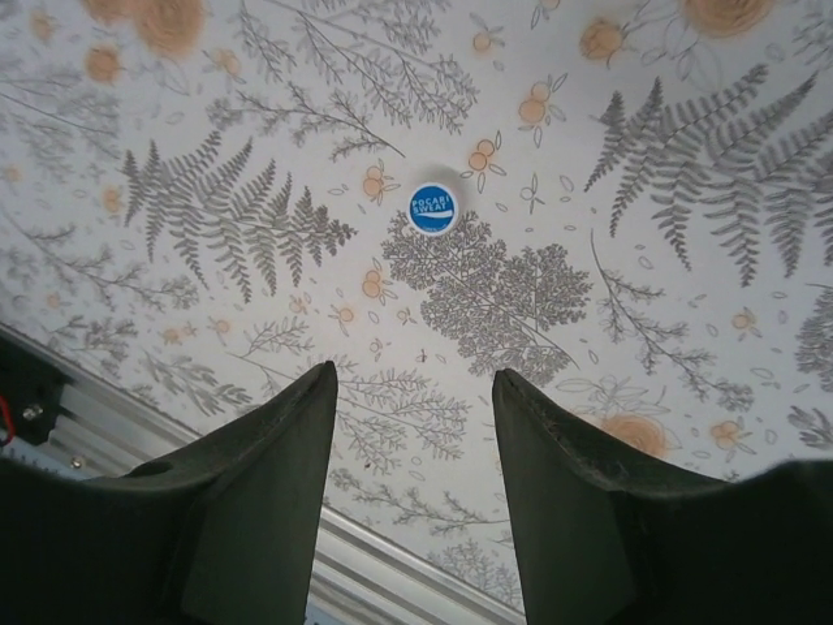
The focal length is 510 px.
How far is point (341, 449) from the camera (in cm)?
34.7
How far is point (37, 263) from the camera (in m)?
0.36
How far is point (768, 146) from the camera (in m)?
0.24
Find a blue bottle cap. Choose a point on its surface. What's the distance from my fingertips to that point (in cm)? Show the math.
Where the fingertips would meet: pixel (413, 376), depth ≈ 14.9 cm
Blue bottle cap: pixel (432, 208), depth ≈ 27.3 cm
Ahead = object depth − fingertip depth = 27.3 − 14.9 = 12.4 cm
Right of the fingertips ≈ 0.9 cm
Down from the fingertips ≈ -7.3 cm
Total distance = √(ahead² + right² + down²) = √(12.4² + 0.9² + (-7.3)²) = 14.4 cm
